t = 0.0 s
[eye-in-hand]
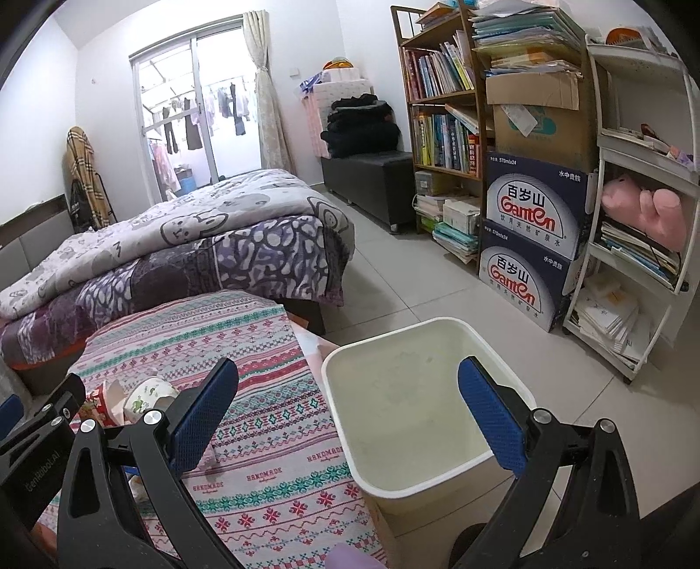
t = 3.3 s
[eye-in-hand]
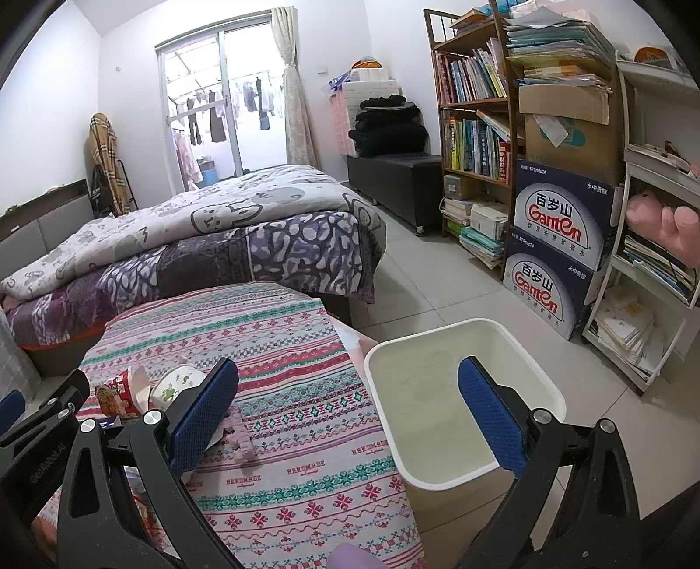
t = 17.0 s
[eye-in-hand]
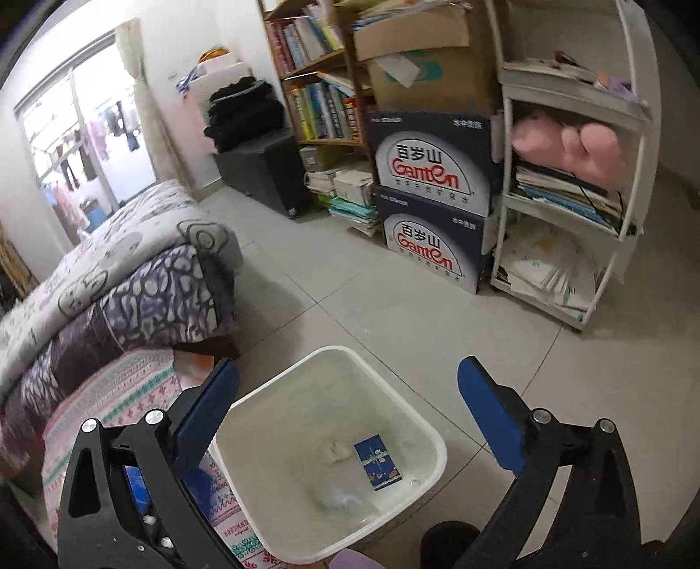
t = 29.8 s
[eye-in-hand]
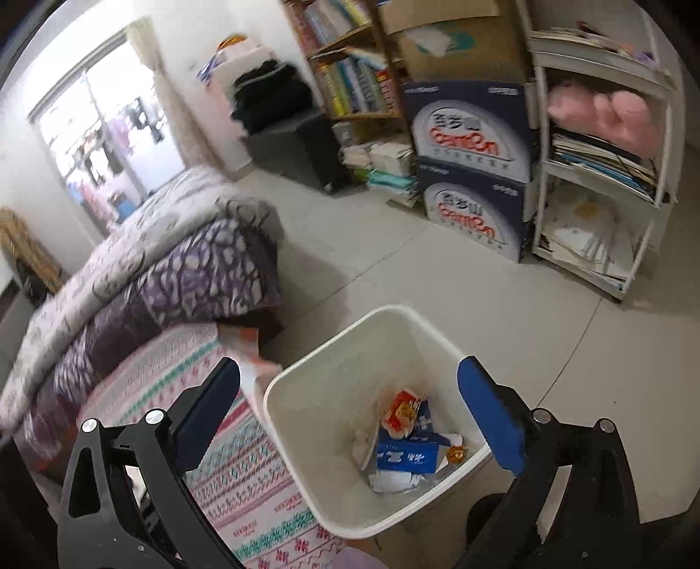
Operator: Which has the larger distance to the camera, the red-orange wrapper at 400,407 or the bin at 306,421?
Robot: red-orange wrapper
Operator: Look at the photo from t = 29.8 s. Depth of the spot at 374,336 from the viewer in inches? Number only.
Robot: 14.1
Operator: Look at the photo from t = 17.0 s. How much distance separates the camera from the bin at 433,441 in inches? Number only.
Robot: 9.2
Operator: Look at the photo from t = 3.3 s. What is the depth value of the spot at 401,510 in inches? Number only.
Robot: 7.3
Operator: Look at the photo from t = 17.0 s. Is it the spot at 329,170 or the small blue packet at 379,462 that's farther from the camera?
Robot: spot at 329,170
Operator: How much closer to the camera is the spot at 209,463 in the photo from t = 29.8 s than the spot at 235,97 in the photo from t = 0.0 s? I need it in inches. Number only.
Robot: 69.2
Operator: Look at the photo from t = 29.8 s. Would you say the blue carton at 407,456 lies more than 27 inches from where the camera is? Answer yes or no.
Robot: No.
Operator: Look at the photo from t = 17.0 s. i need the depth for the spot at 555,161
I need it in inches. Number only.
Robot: 15.1
